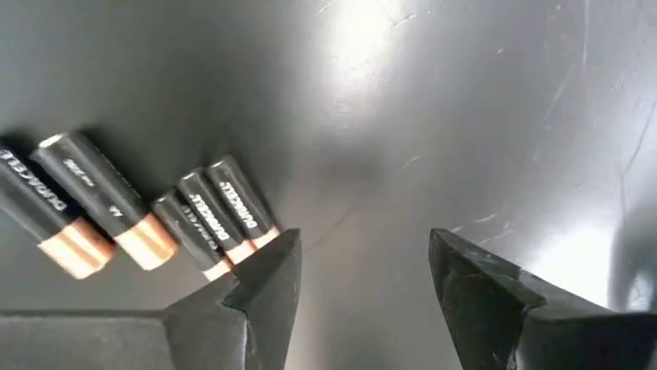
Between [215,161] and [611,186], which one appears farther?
[611,186]

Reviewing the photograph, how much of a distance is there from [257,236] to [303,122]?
46 millimetres

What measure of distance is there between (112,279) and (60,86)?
0.07 metres

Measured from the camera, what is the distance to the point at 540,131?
0.485ft

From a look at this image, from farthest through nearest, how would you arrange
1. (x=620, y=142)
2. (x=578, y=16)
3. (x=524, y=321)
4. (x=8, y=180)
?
(x=620, y=142)
(x=578, y=16)
(x=8, y=180)
(x=524, y=321)

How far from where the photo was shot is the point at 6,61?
97mm

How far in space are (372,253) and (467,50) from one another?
9.2 cm

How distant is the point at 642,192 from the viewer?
17.6 cm

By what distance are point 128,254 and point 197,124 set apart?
0.183 feet

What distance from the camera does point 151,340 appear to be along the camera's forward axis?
3.6cm

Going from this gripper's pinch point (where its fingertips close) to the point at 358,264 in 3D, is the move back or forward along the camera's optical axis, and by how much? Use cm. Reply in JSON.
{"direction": "forward", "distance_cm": 4.1}

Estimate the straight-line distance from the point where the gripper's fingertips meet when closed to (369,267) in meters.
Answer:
0.05

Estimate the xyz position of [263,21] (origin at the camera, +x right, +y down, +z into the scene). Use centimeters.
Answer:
(-2.3, -5.4, 10.8)

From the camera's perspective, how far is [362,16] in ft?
0.38

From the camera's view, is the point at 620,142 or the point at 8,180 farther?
the point at 620,142

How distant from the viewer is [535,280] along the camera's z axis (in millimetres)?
71

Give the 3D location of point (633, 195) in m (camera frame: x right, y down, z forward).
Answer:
(0.160, 0.004, 0.176)

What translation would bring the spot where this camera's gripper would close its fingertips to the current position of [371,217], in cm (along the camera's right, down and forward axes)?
(0.6, -0.6, 3.4)

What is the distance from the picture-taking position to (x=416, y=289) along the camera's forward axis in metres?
0.16

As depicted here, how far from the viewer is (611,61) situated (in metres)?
0.14

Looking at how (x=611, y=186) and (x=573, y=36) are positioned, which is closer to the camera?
(x=573, y=36)

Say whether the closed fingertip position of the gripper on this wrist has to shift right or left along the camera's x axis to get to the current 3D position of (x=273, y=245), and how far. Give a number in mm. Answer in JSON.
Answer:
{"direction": "left", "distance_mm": 27}

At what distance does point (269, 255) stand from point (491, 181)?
113 millimetres

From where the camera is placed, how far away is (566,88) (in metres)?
0.14

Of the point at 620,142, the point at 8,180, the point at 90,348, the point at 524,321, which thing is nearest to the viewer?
the point at 90,348

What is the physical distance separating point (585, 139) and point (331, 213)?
0.12 meters

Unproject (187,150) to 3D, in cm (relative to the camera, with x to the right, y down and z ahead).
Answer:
(-5.1, -1.3, 11.7)
